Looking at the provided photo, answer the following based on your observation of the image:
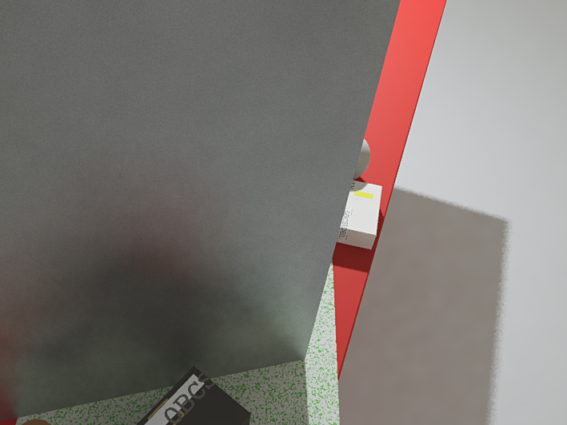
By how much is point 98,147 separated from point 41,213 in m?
0.06

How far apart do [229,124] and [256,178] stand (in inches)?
2.00

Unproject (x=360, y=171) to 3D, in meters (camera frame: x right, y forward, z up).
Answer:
(0.097, 0.726, 0.052)

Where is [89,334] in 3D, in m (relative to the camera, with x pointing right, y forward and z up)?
(-0.152, 0.448, -0.096)

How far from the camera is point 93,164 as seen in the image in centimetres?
31.8

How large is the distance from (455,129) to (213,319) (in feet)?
4.93

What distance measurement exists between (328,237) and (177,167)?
0.14 meters

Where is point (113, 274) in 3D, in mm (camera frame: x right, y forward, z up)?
(-119, 398, -43)

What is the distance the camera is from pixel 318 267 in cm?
46.1

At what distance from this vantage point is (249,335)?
0.52 metres

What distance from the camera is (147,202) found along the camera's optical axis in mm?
352

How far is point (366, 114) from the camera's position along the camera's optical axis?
344mm

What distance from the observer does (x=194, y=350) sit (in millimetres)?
513

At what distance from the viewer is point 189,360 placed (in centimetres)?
52.5

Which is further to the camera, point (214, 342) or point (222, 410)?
point (214, 342)

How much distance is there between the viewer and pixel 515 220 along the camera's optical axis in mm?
1584

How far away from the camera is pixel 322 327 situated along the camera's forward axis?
615 millimetres

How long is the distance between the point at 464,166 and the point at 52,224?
152.7 centimetres

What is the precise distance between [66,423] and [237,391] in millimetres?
160
